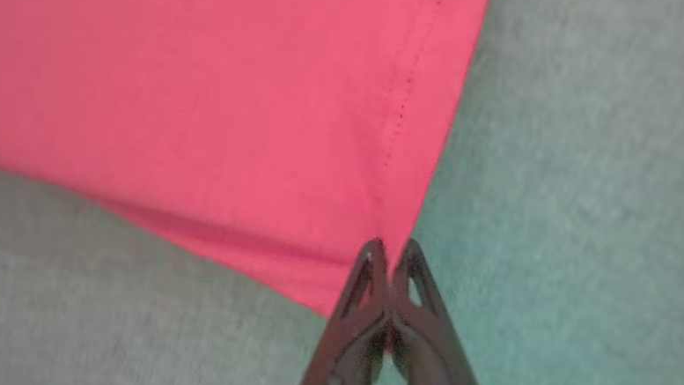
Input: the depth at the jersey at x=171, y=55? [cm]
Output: about 14.8 cm
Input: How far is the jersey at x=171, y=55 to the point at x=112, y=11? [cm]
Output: about 2.5 cm
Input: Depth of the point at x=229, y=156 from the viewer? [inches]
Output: about 5.8 in
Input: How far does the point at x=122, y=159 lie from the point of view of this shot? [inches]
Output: about 5.9 in
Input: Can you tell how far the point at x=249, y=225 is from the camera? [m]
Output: about 0.144 m
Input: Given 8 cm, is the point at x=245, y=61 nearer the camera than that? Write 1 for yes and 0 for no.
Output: 0
